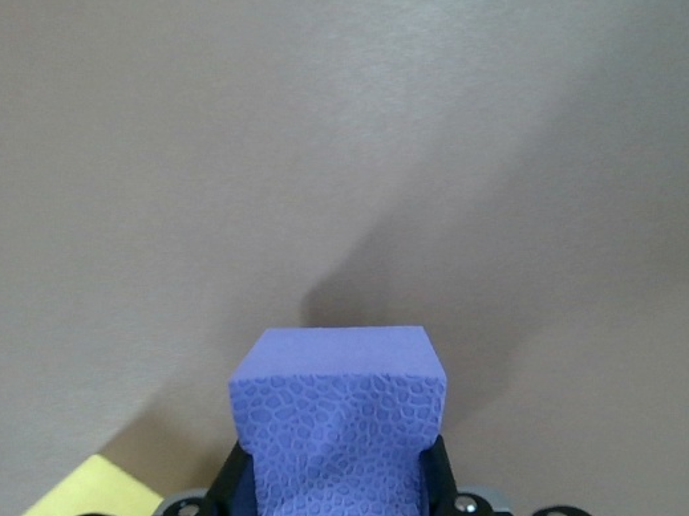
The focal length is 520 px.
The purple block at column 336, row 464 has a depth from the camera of 14.1 centimeters.
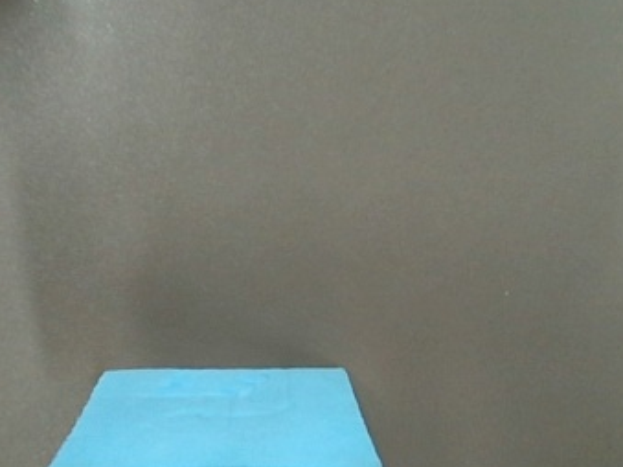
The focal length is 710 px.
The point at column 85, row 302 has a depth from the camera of 17.2 centimeters.
